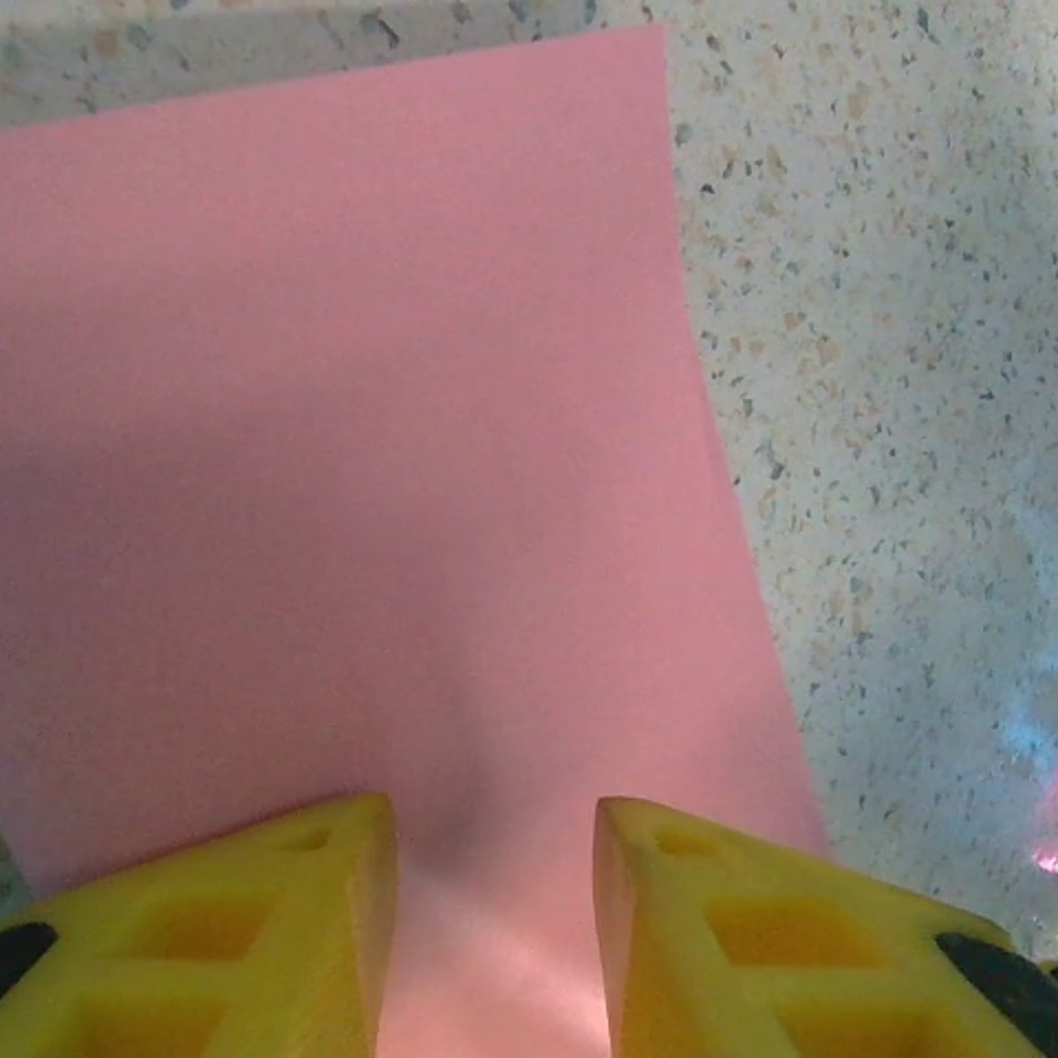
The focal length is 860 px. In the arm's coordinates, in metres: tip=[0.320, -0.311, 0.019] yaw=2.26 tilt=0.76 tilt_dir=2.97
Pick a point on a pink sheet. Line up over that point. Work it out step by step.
Pink sheet: pixel (254, 441)
Spot straight below the gripper: (445, 819)
Offset right in the picture: about -0.024 m
Offset up in the picture: about 0.042 m
Picture right, in the arm's axes = (cos(yaw), sin(yaw)) = (cos(2.26), sin(2.26)) = (-0.636, 0.772)
Picture up, in the arm's axes = (-sin(yaw), cos(yaw)) = (-0.772, -0.636)
Move = offset right * picture right + offset up * picture up = -0.024 * (-0.636, 0.772) + 0.042 * (-0.772, -0.636) = (-0.017, -0.045) m
New position = tip + move = (0.320, -0.311) + (-0.017, -0.045) = (0.303, -0.356) m
Distance to move = sqrt((-0.017)^2 + (-0.045)^2) = 0.048 m
Lined up to begin with (within 0.02 m)? 0.048 >= 0.02, so no
